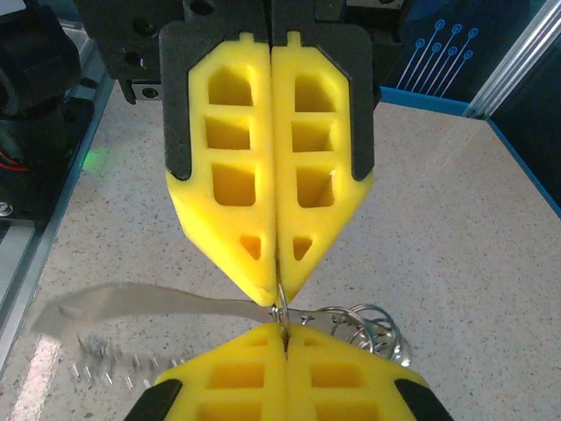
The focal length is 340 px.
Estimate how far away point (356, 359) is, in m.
0.070
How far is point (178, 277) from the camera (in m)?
0.329
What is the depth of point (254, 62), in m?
0.084
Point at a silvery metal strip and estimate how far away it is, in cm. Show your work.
Pixel: (542, 31)
Edges: (507, 54), (528, 70)
Apparent span = √((528 − 507)² + (70 − 54)²) = 26 px
Real span ≈ 5.3 cm
Distance = focal length × real span / apparent span = 340 × 5.3 / 26 = 69.3 cm
